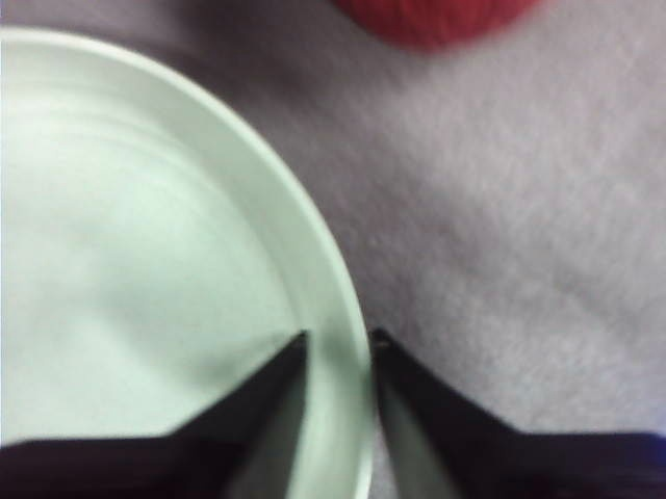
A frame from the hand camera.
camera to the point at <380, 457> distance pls 5.8 in
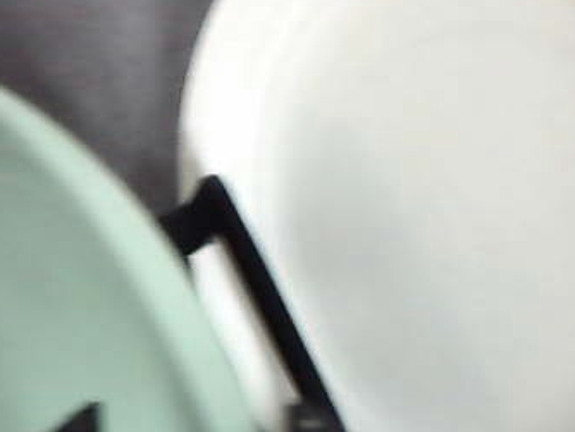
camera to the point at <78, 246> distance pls 5.4 in
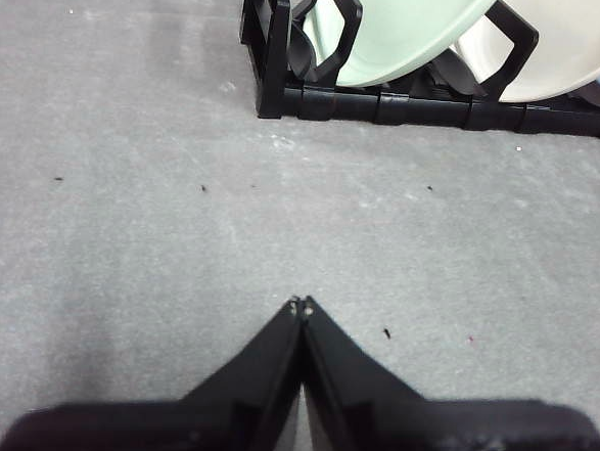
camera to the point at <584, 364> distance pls 8.9 in
